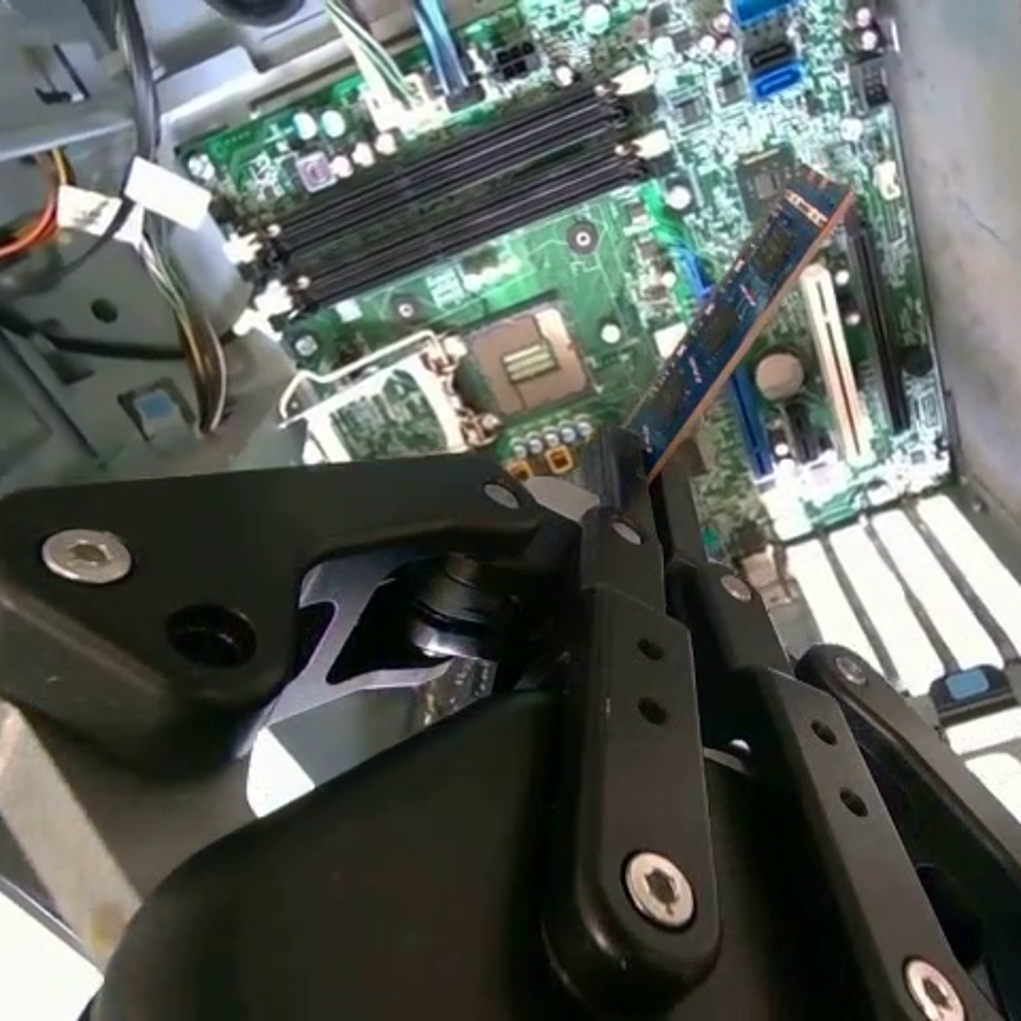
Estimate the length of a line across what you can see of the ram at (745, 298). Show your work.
Physical size ≈ 5.6 cm
Edges: (640, 444), (832, 179)
Size in the image = √((832 − 640)² + (444 − 179)²) = 327 px
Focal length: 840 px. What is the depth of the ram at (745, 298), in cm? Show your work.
Distance from the camera = focal length × physical size ÷ size in the image = 840 × 5.6 ÷ 327 = 14.4 cm
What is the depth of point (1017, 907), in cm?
8.3
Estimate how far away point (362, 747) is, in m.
0.299
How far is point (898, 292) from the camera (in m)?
0.337
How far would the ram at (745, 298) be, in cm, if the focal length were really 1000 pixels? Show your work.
Distance from the camera = focal length × physical size ÷ size in the image = 1000 × 5.6 ÷ 327 = 17.1 cm
